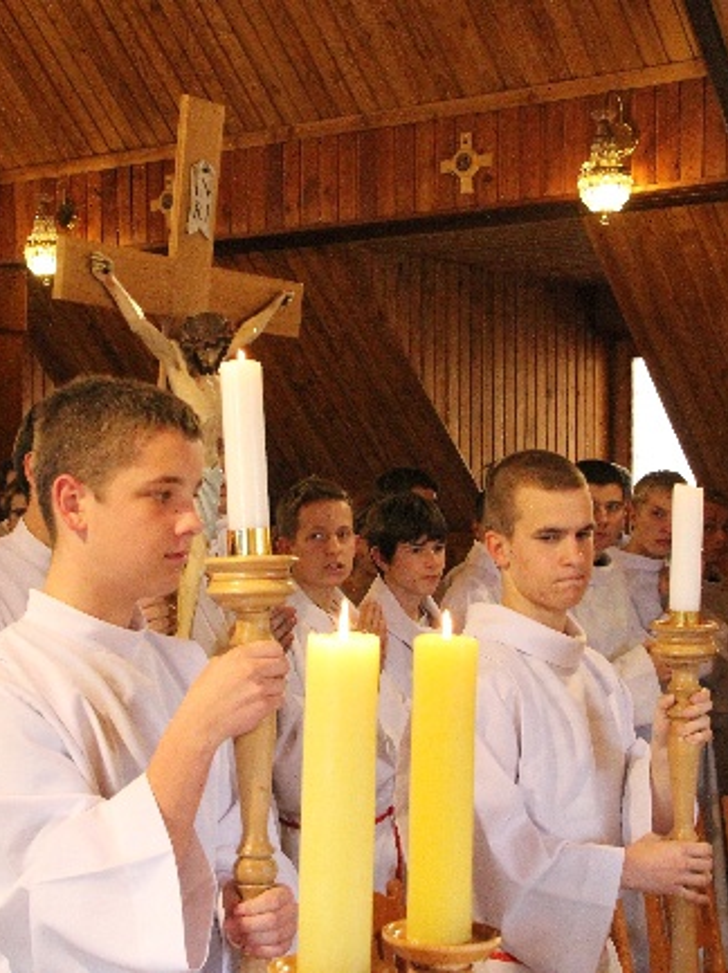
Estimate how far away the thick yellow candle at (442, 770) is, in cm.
110.6
